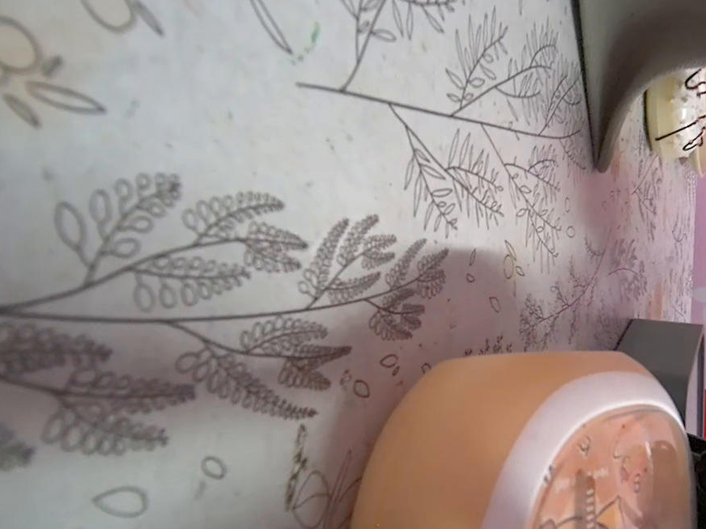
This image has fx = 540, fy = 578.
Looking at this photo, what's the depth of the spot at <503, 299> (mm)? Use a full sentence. The spot at <503, 299> lies at roughly 159 millimetres from the camera.
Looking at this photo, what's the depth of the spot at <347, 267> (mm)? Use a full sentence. The spot at <347, 267> lies at roughly 107 millimetres from the camera.
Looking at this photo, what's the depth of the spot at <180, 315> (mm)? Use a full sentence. The spot at <180, 315> lies at roughly 83 millimetres from the camera.
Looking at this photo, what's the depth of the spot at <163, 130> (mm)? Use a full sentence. The spot at <163, 130> lies at roughly 81 millimetres from the camera.
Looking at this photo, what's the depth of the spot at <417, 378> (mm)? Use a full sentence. The spot at <417, 378> lies at roughly 125 millimetres from the camera.
